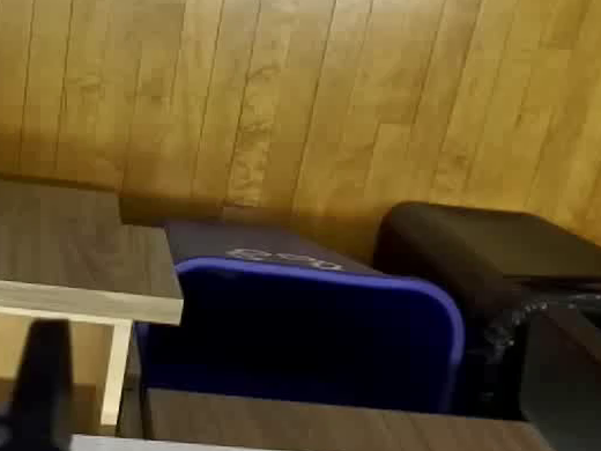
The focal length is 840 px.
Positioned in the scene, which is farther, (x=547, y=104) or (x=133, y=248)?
(x=547, y=104)

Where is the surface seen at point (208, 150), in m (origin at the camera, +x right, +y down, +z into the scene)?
(-0.153, -0.123, 1.388)

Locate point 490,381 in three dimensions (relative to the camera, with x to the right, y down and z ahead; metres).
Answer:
(0.216, 0.182, 1.039)

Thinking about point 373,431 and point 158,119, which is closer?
point 373,431

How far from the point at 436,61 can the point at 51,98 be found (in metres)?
0.623

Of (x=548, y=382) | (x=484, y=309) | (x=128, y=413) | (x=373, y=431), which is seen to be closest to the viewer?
(x=548, y=382)

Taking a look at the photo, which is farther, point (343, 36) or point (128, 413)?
point (343, 36)

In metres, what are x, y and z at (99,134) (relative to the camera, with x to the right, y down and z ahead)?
(-0.323, -0.147, 1.333)

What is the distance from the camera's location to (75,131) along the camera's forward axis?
1.322 m

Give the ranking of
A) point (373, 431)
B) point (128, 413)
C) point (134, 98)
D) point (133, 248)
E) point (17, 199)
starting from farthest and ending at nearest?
point (134, 98)
point (17, 199)
point (373, 431)
point (128, 413)
point (133, 248)

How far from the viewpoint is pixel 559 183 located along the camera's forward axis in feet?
5.147

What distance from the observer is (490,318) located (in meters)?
1.046

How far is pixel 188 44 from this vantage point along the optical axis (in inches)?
52.14

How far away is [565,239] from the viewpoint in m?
1.383

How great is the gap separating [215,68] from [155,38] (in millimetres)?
107

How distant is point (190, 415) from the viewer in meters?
0.719

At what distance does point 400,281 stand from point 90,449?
1.707ft

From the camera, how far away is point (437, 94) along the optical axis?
1.458 meters

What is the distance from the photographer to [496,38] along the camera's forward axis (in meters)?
1.453

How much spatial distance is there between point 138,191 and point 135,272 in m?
0.781

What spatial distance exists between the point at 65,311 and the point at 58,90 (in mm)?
804

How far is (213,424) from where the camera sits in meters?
0.716

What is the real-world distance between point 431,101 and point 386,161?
120 mm
